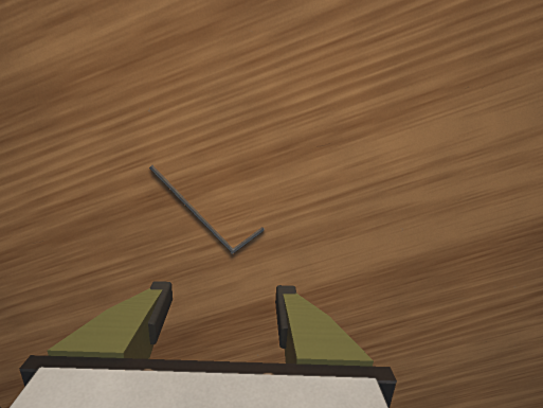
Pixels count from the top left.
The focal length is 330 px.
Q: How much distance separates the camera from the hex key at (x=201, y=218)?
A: ~21.7 cm
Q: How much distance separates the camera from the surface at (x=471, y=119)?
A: ~21.1 cm
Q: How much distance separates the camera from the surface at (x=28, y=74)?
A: ~18.1 cm
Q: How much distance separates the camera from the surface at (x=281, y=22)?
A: ~18.4 cm
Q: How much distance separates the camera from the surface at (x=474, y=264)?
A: ~24.9 cm
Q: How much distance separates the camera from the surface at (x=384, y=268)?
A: ~24.4 cm
